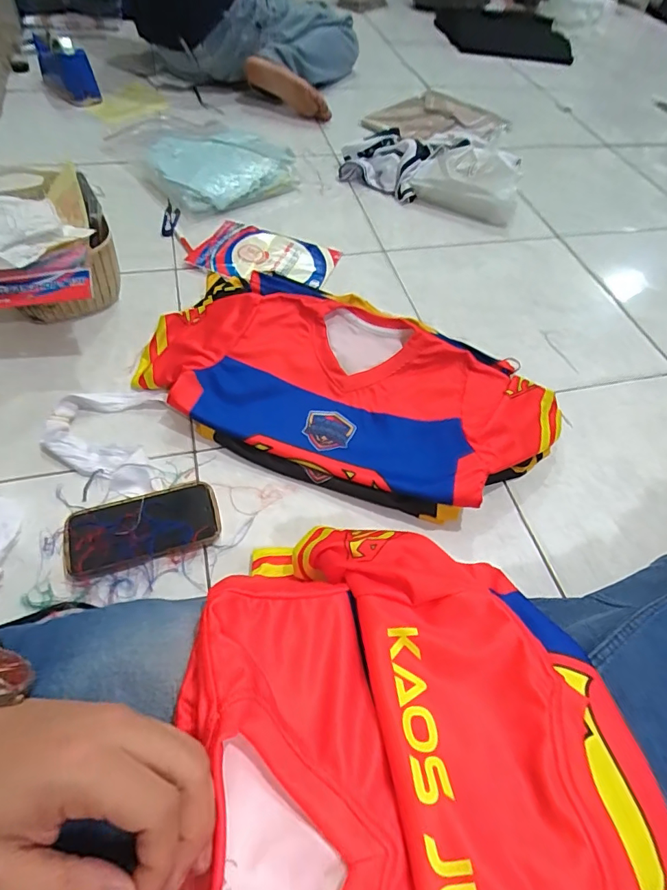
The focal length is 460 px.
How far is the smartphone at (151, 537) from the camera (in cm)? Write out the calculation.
Opposite edges: (63, 550), (218, 511)
True size parallel to the image plane ≈ 18.9 cm
Size in the image = √((218 - 63)² + (550 - 511)²) = 160 px
Distance from the camera = focal length · true size / size in the image = 460 · 18.9 / 160 = 54.3 cm
